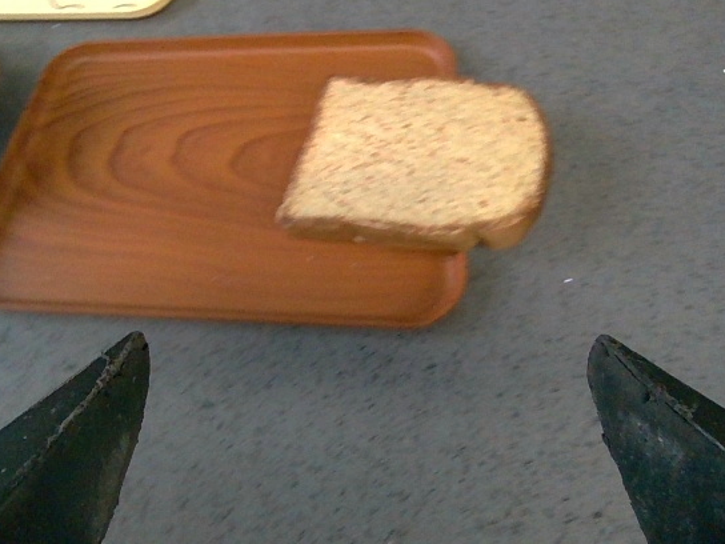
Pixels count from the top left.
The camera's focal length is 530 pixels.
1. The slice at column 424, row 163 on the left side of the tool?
no
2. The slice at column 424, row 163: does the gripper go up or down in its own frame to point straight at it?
down
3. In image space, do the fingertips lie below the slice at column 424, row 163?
yes
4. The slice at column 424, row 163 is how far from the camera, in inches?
12.0 inches
